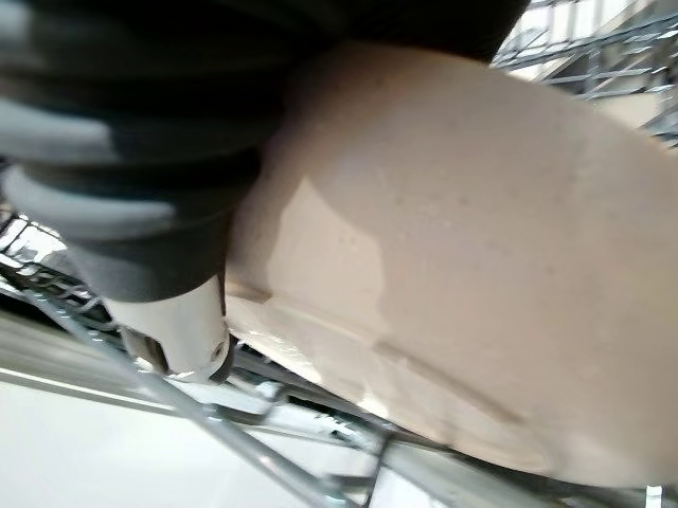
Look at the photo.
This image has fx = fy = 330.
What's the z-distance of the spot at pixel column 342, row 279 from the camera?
Approximately 3.5 in.
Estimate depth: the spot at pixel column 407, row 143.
Estimated at 2.5 in.
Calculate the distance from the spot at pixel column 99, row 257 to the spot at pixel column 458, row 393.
Roughly 4.1 in in a straight line.
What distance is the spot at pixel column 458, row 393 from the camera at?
About 3.9 in from the camera.
